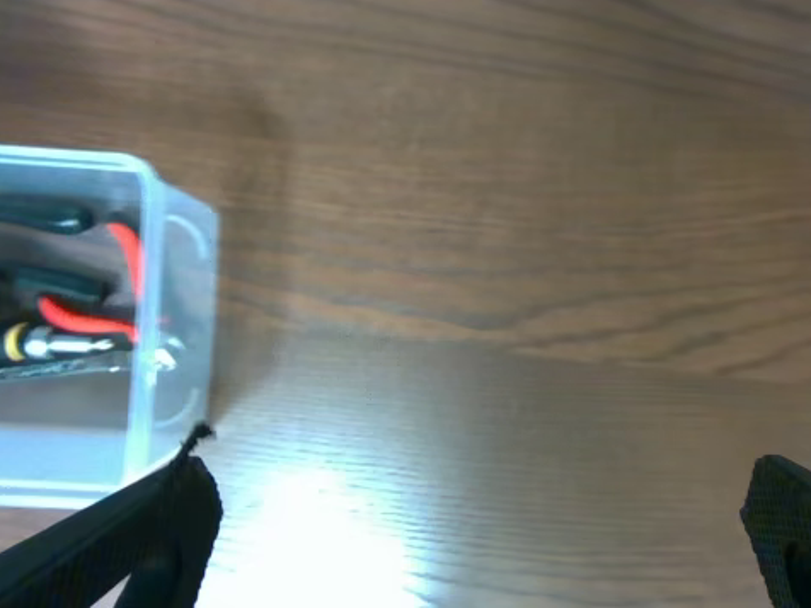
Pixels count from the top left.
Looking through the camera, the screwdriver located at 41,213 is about 363 mm away.
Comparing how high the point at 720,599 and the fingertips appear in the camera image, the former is lower.
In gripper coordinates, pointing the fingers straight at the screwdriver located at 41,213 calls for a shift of 291 mm left and 28 mm down.
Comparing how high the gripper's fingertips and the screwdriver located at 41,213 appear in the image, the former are lower.
